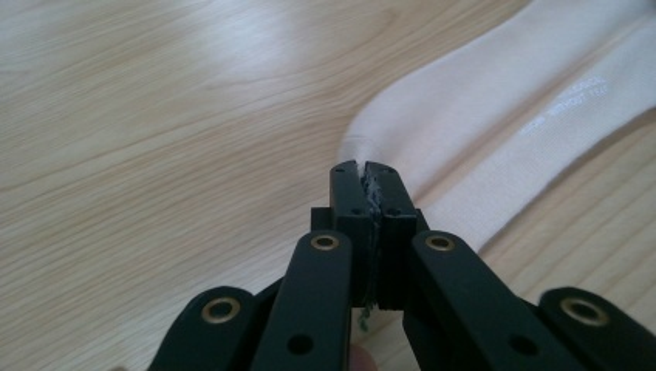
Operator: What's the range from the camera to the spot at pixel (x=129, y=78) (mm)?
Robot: 149 mm
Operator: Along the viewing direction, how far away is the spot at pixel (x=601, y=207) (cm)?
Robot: 11.5 cm
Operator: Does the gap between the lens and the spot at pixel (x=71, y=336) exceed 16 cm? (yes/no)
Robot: No
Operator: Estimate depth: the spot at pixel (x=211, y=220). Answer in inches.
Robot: 4.6 in
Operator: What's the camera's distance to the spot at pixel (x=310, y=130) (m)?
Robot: 0.132 m
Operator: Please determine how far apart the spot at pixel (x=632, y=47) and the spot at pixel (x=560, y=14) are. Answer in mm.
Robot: 32 mm
